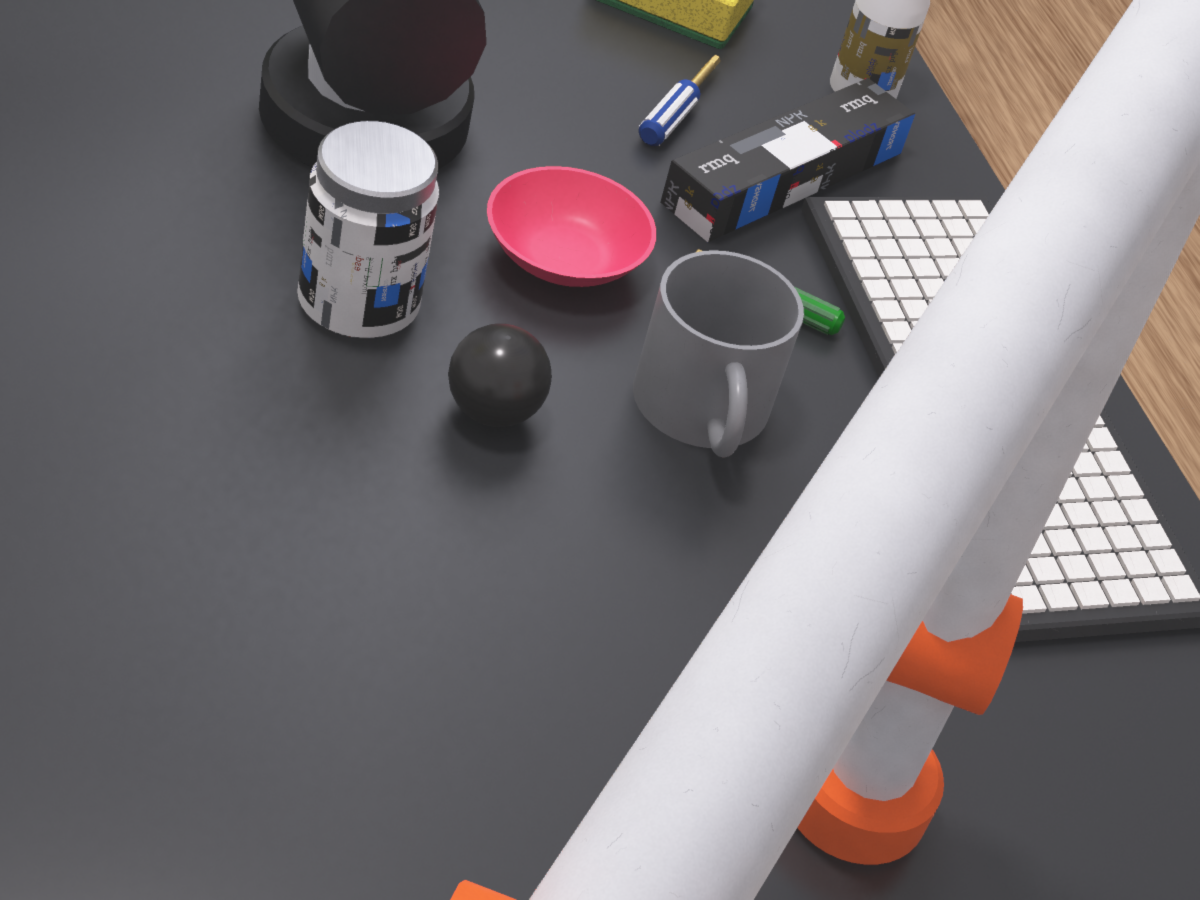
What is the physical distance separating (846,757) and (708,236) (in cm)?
43.0

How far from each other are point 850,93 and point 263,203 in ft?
1.33

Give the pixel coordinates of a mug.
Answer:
[709,372]

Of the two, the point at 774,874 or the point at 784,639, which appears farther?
the point at 774,874

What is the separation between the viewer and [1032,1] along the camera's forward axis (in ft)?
10.24

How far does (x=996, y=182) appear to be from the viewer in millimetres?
1368

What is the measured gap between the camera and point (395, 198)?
106.9 cm

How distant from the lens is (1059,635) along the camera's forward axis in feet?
3.53

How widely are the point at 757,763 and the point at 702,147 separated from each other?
863 millimetres

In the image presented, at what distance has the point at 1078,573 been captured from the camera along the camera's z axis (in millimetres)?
1095

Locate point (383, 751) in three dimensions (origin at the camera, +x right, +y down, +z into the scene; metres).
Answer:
(-0.102, 0.142, 0.948)

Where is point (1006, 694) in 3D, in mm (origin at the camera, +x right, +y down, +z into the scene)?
(212, 128, 1047)

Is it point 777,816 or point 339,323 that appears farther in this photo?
point 339,323

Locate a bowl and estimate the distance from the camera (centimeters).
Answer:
(570, 225), 124.2 centimeters

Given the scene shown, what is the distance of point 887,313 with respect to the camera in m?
1.22

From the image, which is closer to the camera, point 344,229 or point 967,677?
point 967,677

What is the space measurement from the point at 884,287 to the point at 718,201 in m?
0.12

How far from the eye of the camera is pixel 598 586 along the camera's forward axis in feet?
3.43

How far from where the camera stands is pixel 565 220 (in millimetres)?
1243
